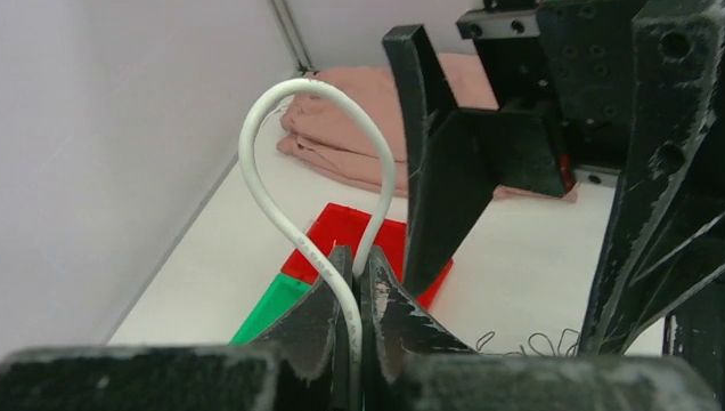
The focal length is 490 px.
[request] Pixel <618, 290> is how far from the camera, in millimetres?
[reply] 158
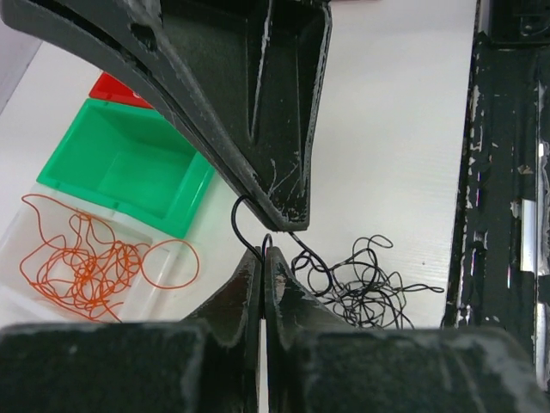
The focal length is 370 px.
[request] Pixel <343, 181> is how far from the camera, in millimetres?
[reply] 408
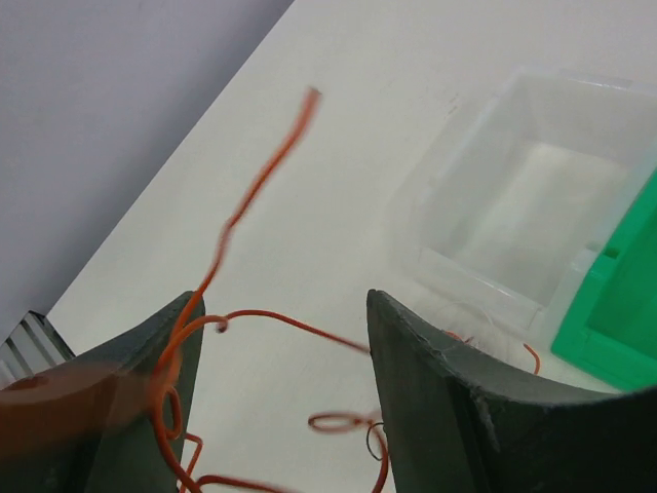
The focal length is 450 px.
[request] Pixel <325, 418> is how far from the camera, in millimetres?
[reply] 362
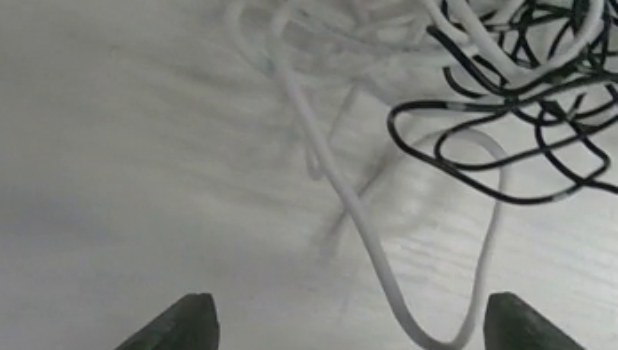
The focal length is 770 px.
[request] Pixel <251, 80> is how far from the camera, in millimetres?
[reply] 166
